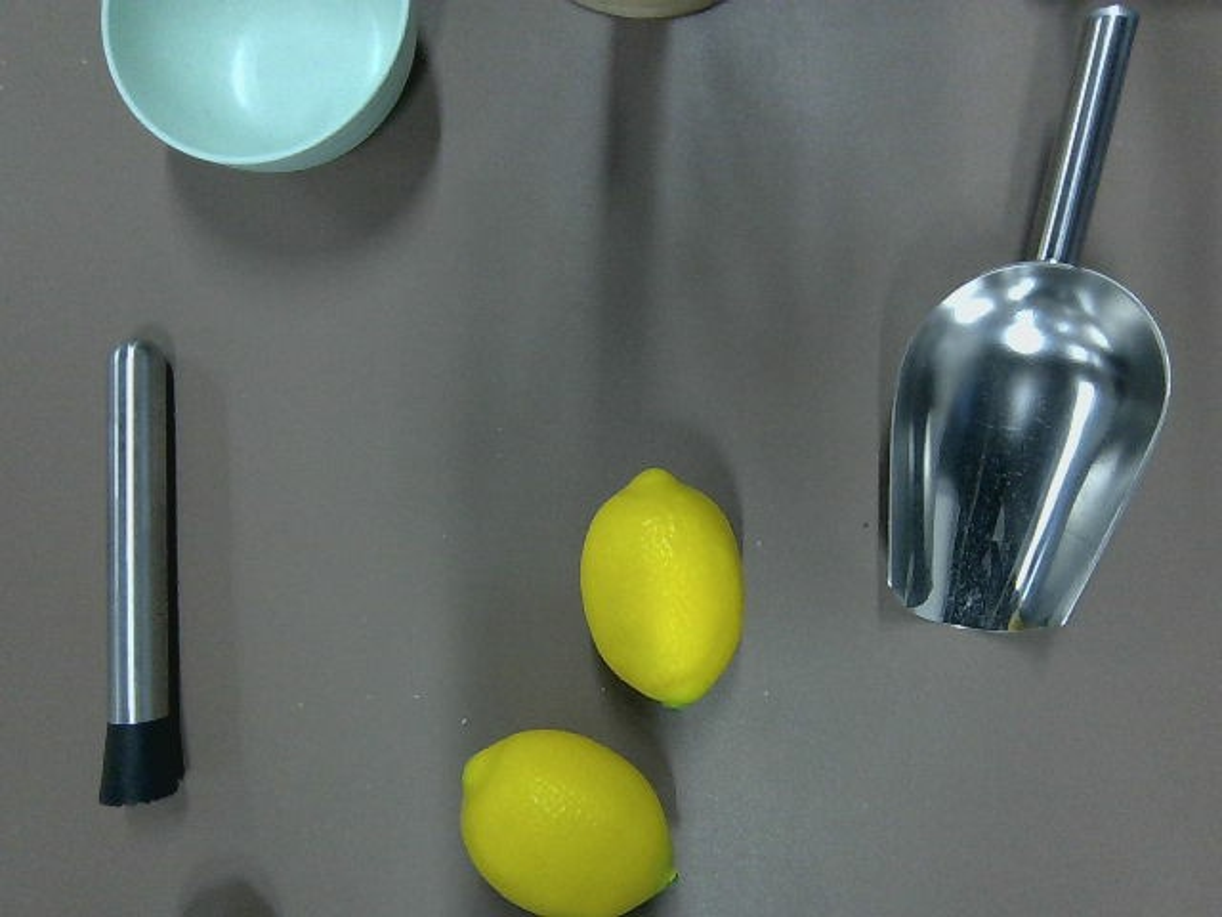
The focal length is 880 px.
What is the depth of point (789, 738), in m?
0.38
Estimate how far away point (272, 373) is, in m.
0.41
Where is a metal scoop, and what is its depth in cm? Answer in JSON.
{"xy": [1033, 386], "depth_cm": 33.8}
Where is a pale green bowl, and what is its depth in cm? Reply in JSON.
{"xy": [249, 85], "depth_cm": 41.3}
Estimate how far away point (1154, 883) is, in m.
0.36
